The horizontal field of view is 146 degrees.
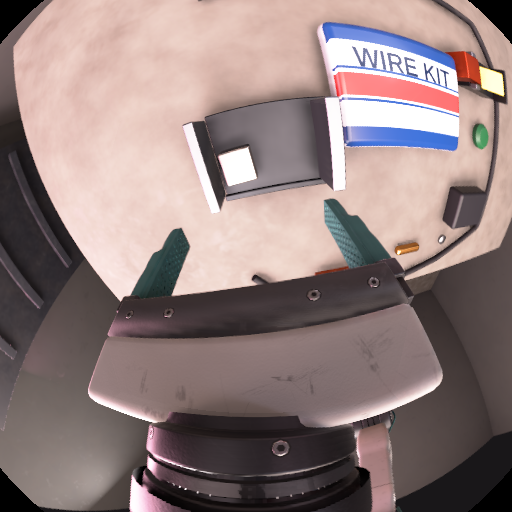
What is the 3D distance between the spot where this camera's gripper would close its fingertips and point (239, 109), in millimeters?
166

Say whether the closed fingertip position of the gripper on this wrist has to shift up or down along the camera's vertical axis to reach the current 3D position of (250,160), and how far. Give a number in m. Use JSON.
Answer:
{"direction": "up", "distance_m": 0.089}

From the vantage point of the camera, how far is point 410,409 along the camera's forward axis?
0.897 m

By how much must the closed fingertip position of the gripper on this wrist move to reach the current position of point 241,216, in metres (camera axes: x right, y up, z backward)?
(-0.021, 0.040, -0.174)

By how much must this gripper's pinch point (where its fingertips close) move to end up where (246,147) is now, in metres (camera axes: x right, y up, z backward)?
(-0.008, 0.102, -0.060)

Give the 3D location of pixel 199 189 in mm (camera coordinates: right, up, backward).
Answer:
(-88, 104, -292)

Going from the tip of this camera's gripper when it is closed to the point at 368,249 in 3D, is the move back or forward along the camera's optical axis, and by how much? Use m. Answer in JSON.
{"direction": "back", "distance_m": 0.064}

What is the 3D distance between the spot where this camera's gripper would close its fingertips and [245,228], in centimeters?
19.0

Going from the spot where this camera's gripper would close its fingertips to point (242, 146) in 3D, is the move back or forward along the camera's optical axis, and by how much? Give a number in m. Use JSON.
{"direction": "forward", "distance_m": 0.066}

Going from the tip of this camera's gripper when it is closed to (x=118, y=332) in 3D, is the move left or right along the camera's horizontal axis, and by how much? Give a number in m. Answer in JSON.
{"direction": "left", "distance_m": 0.051}

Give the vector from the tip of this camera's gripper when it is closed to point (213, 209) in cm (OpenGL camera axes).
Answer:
(-4.7, 3.0, -7.6)

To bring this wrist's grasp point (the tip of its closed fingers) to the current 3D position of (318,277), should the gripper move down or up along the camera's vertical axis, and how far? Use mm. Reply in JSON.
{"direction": "down", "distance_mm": 32}

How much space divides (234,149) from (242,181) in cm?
4.2

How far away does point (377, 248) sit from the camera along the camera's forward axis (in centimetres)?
8.6

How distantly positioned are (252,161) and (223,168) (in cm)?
3.6

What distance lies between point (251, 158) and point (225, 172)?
3.6 cm

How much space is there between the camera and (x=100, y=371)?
0.154ft

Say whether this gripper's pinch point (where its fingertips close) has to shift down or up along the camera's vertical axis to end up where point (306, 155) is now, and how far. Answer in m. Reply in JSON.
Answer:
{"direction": "up", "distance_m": 0.111}

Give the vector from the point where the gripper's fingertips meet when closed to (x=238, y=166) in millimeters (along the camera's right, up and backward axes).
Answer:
(-18, 84, -75)

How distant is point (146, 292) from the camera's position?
0.320 ft
